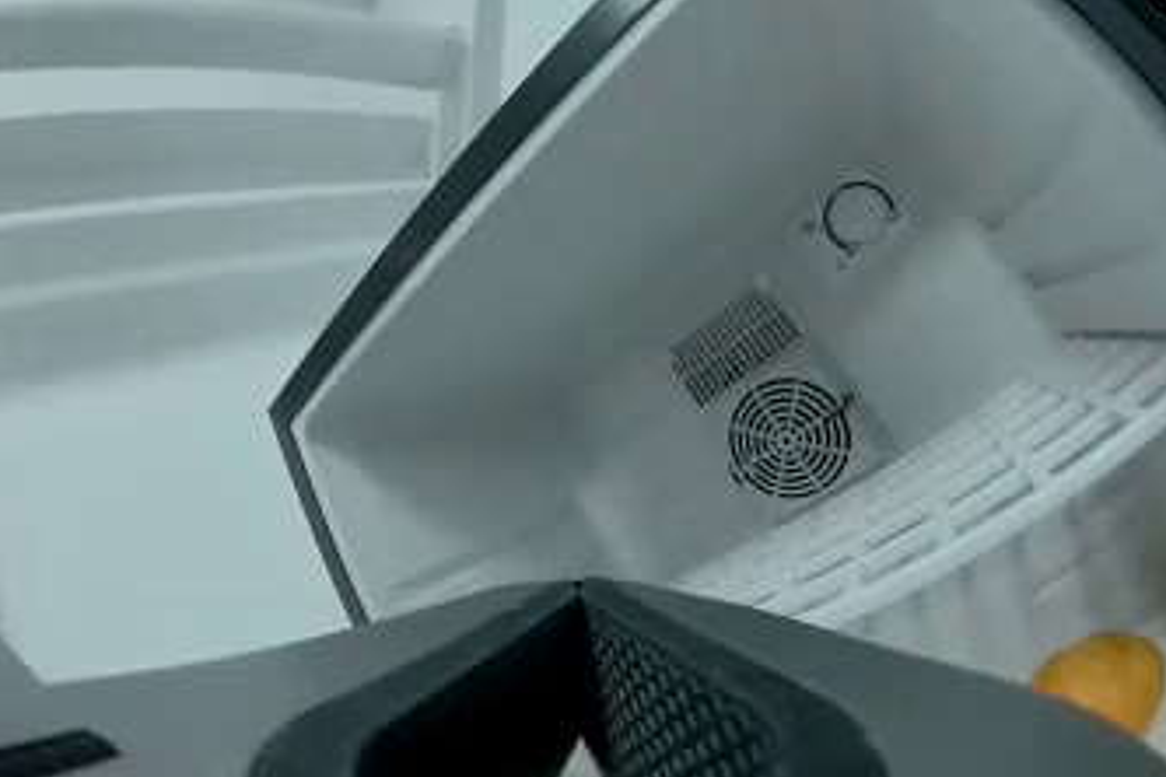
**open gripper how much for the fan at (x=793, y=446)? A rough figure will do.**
It measures about 0.09m.

